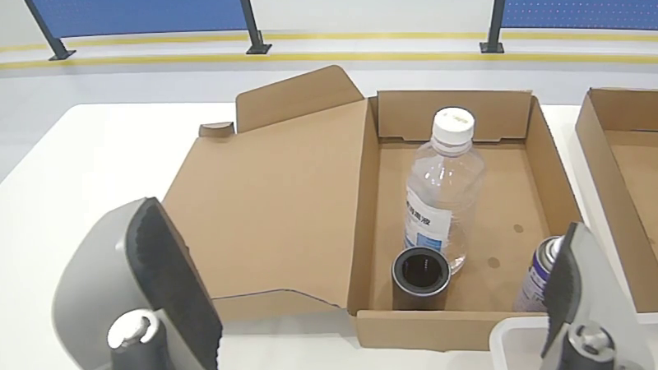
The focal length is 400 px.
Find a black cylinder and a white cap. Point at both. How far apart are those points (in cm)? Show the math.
Black cylinder: at (420, 275), depth ≈ 35.1 cm
White cap: at (453, 124), depth ≈ 28.8 cm
Gap in the image plane ≈ 12.3 cm
Depth gap = 35.1 - 28.8 = 6.3 cm
Distance = √(gap in the image plane² + depth gap²) = √(12.3² + 6.3²) = 13.8 cm
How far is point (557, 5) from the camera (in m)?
2.170
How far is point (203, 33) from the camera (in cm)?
255.1
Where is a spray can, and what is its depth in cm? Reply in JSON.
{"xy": [530, 299], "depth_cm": 34.1}
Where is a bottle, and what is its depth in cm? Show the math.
Position in the image: (446, 176)
Edges: (407, 180), (477, 195)
Span in pixels = √((477 - 407)² + (195 - 180)²) = 72 px
Physical span ≈ 5.8 cm
Depth = focal length × physical span / span in pixels = 400 × 5.8 / 72 = 32.2 cm
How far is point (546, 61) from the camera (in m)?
2.199
